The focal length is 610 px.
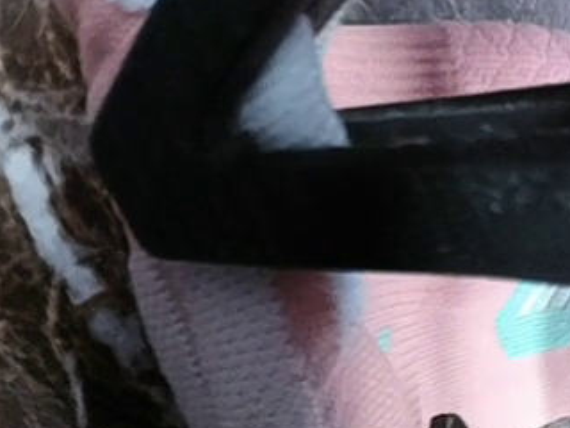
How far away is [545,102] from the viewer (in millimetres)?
59

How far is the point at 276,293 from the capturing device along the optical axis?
0.209 ft

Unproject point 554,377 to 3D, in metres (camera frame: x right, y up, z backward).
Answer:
(0.065, -0.041, -0.135)

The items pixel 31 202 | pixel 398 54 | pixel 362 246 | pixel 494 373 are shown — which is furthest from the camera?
pixel 494 373

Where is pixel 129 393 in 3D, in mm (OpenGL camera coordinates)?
(-24, -28, -91)

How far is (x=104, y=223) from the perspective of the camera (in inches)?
3.37

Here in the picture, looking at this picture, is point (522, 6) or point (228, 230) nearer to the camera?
point (228, 230)

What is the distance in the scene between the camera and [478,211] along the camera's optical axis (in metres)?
0.041

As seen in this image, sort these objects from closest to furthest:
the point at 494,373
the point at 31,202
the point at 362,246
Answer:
1. the point at 362,246
2. the point at 31,202
3. the point at 494,373

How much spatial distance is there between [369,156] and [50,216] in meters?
0.053

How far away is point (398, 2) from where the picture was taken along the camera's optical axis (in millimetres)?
109

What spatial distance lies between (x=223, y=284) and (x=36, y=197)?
3.3 cm

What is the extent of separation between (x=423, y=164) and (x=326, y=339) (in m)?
0.029

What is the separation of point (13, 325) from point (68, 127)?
0.095 ft

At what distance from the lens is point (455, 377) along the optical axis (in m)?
0.121

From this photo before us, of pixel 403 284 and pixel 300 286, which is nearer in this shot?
pixel 300 286

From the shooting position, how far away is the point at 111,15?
5.6 cm

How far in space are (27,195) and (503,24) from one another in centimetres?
9.7

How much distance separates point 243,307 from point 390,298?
51 millimetres

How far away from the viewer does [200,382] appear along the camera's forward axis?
0.068 meters

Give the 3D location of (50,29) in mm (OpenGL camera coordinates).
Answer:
(-32, 25, -77)

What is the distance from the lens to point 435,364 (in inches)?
4.62

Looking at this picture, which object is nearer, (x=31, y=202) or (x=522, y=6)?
(x=31, y=202)
